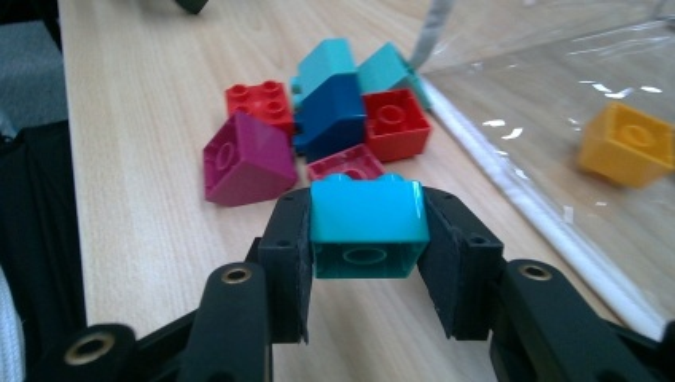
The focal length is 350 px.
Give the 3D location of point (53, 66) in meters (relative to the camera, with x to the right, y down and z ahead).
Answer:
(-0.991, -0.437, 1.200)

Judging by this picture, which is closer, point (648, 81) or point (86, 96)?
point (86, 96)

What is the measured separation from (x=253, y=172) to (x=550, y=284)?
0.377 feet

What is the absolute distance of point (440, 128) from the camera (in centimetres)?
20.1

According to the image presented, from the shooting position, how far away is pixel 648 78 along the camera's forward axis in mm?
237

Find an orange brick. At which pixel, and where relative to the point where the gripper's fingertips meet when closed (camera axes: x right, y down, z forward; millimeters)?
[624, 145], offset (125, -28, 47)

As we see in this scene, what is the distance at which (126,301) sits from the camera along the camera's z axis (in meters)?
0.137

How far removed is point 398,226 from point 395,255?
0.013 meters

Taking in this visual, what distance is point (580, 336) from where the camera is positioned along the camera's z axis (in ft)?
0.172

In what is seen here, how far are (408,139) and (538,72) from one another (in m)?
0.134

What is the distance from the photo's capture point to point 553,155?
192 millimetres

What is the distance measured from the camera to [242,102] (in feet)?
0.587

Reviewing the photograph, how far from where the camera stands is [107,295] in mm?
138

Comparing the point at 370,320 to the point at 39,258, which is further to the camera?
the point at 39,258

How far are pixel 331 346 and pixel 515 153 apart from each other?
14.2 cm

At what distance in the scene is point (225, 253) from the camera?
0.150 metres

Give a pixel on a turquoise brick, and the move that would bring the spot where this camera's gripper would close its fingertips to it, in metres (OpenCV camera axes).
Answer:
(366, 228), offset (-0.001, 0.004, -0.019)

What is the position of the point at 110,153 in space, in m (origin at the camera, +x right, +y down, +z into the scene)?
(-0.118, -0.020, 0.179)

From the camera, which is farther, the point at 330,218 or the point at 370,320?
the point at 370,320
